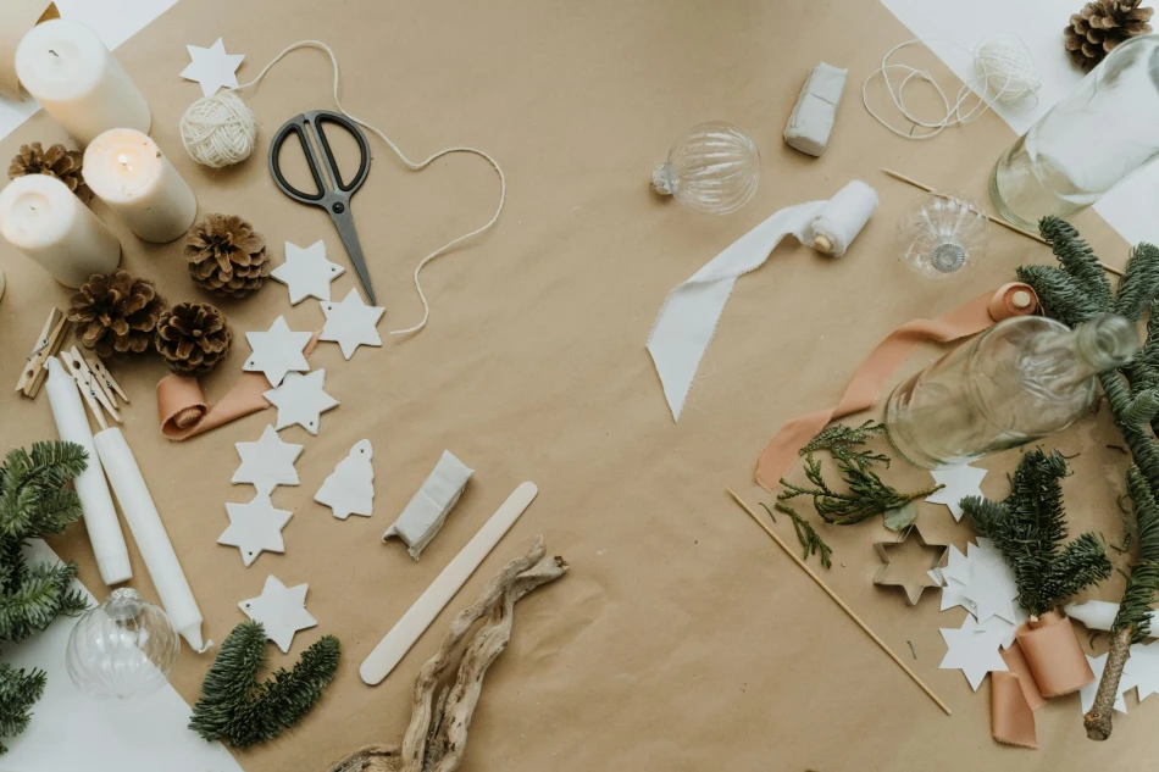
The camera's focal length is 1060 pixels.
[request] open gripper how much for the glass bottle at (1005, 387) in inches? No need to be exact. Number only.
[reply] 3
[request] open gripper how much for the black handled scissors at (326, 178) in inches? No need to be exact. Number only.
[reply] 3
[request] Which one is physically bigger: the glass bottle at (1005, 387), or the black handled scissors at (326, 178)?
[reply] glass bottle
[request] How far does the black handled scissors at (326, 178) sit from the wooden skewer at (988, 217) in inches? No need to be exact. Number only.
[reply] 21
